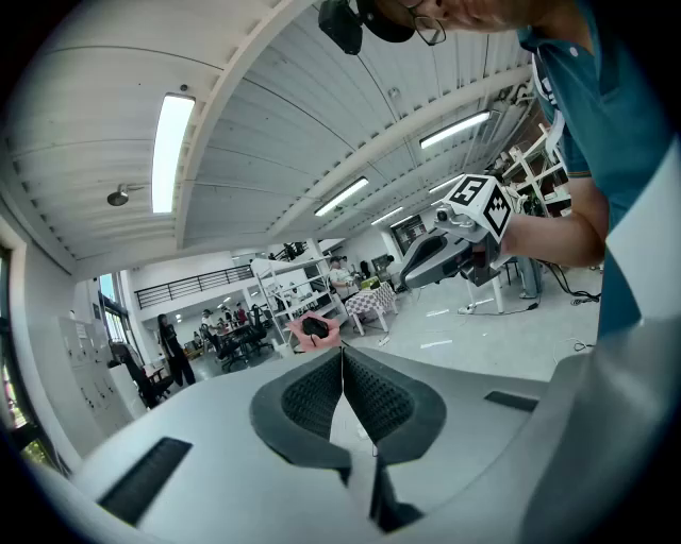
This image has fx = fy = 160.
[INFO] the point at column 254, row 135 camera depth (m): 1.33
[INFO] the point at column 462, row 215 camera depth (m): 0.21
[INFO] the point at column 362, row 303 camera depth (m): 3.11
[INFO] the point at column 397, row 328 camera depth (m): 2.93
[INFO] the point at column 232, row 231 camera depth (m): 3.01
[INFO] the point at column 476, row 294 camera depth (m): 2.68
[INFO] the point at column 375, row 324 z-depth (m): 3.54
